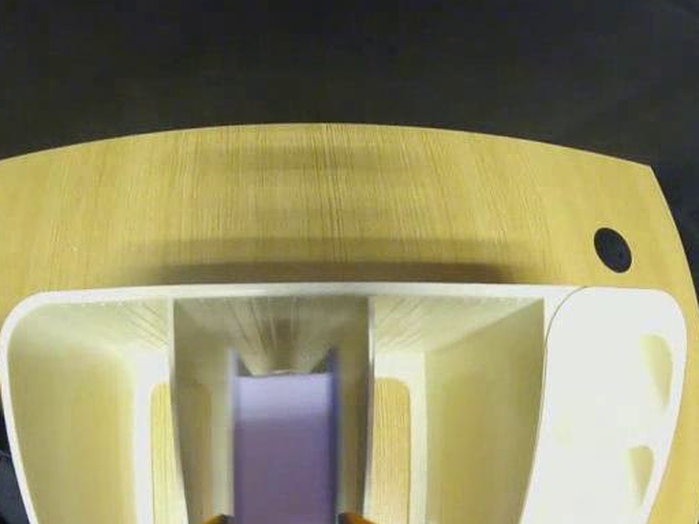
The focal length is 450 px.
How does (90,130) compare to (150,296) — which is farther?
(90,130)

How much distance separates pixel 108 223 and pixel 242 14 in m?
0.243

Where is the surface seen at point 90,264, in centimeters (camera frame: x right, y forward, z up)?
(-22.6, 34.1, 0.6)

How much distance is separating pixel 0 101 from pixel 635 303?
47.1 centimetres

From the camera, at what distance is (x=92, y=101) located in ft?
1.017

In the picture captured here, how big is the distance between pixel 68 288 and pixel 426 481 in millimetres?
360

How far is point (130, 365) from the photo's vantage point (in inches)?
11.49

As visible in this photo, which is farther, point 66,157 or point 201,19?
point 66,157

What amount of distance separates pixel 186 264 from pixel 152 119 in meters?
0.166

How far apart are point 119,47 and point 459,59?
242mm

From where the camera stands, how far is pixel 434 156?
0.426 m

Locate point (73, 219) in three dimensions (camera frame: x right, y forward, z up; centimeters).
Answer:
(-25.5, 35.5, 5.8)

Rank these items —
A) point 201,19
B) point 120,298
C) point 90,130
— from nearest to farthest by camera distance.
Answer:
point 120,298, point 201,19, point 90,130

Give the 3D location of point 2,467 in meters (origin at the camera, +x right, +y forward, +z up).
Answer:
(-0.270, 0.226, -0.173)

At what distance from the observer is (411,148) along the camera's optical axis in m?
0.425

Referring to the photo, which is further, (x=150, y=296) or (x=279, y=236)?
(x=279, y=236)

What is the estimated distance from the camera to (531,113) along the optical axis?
0.382m

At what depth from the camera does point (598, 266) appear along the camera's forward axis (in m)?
0.410

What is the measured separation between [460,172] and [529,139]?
11.1 cm

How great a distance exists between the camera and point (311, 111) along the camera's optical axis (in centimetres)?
39.0

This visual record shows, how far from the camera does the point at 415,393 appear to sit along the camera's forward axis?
1.066 ft

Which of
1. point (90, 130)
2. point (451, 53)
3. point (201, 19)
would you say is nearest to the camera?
point (201, 19)

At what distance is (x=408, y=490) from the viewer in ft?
0.985
